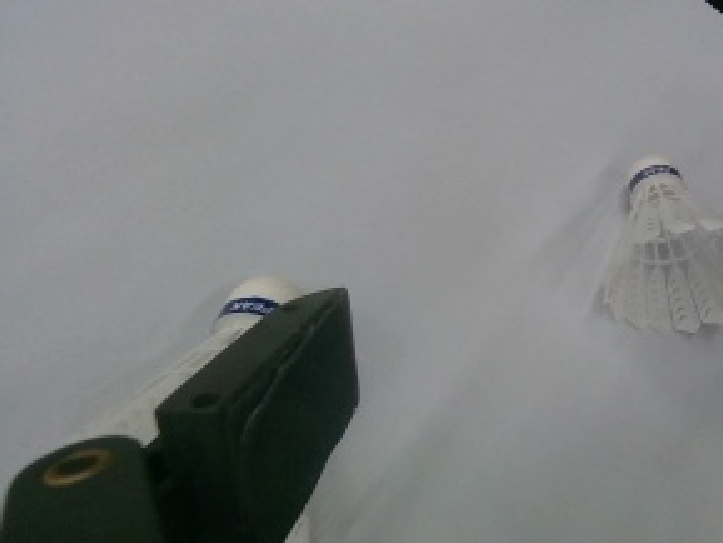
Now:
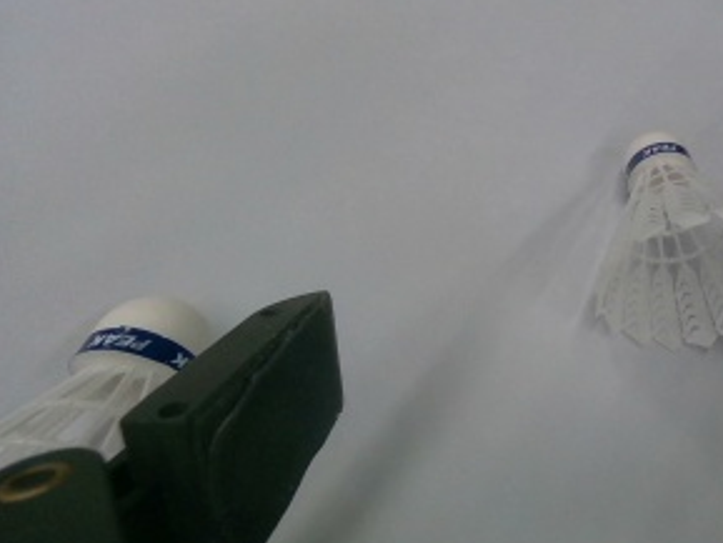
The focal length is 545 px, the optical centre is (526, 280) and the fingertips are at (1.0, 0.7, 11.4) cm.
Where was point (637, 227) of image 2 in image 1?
[637, 233]
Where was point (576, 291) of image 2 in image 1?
[587, 284]
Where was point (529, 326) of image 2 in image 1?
[548, 312]
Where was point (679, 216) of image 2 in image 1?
[671, 225]
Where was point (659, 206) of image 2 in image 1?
[655, 217]
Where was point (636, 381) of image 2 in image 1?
[635, 359]
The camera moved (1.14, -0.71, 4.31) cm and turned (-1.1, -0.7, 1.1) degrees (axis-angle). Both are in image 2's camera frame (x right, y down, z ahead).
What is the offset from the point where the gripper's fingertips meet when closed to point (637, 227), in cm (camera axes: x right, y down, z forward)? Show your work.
Same point in image 1: (637, 233)
Lens distortion: small
Without the rotation = (637, 233) rotated by (1.1, 0.7, -1.1) degrees = (643, 220)
Shift in y = 220 − 227 = -7 px, too small to triangulate
Estimated depth ≈ 18.9 cm
Right of the camera = (x − centre x) × depth / focal length = (637 − 526) × 18.9 / 545 = 3.8 cm
Down from the camera = (y − centre y) × depth / focal length = (227 − 280) × 18.9 / 545 = -1.8 cm
Offset = (right, down, depth) − fingertips = (3.8, -1.8, 18.9) − (1.0, 0.7, 11.4) = (2.8, -2.5, 7.5) cm
Between the fingers? no
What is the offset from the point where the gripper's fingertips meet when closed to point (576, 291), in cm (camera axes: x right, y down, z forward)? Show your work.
Same point in image 1: (587, 284)
Lens distortion: small
Without the rotation = (587, 284) rotated by (1.1, 0.7, -1.1) degrees = (594, 272)
Shift in y = 272 − 291 = -19 px
Pixels from centre = 272 − 280 = -8 px
Depth = (focal length × move down − pixels from centre × move ahead) / shift = (545 × (-0.71) − (-8) × 4.31) / (-19) = (-386.95 − (-34.48)) / (-19) = -352.47 / (-19) = 18.6 cm
Right of the camera = (x − centre x) × depth / focal length = (576 − 526) × 18.6 / 545 = 1.7 cm
Down from the camera = (y − centre y) × depth / focal length = (291 − 280) × 18.6 / 545 = 0.4 cm
Offset = (right, down, depth) − fingertips = (1.7, 0.4, 18.6) − (1.0, 0.7, 11.4) = (0.7, -0.3, 7.2) cm
Between the fingers? no
